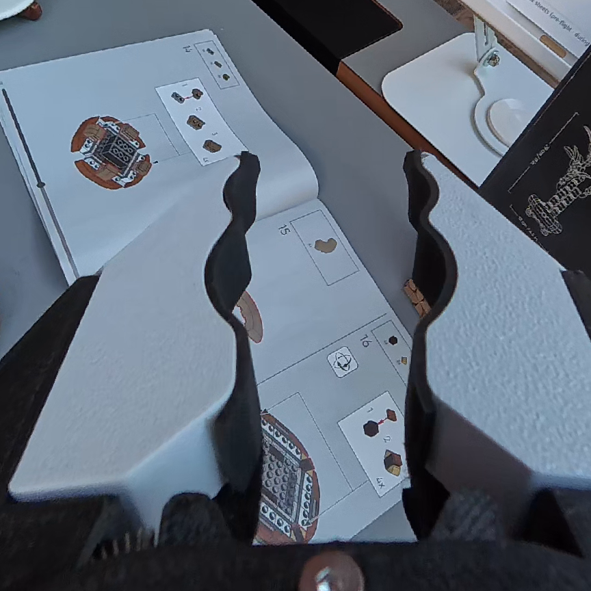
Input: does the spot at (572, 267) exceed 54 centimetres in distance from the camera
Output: No.
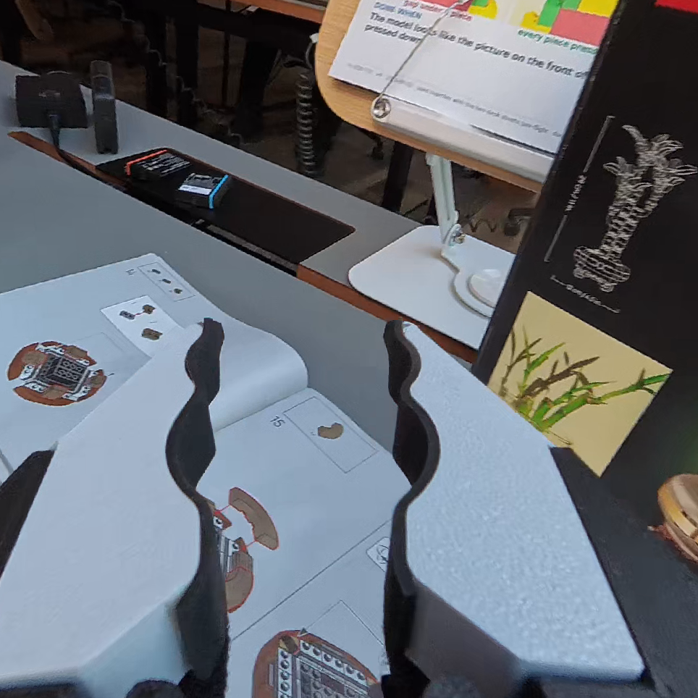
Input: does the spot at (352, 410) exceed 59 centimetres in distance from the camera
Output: No.
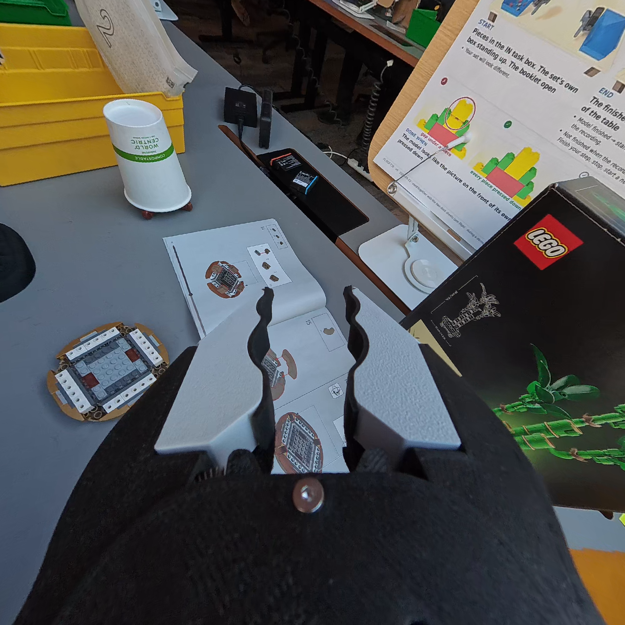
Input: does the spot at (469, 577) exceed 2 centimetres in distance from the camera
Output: Yes.
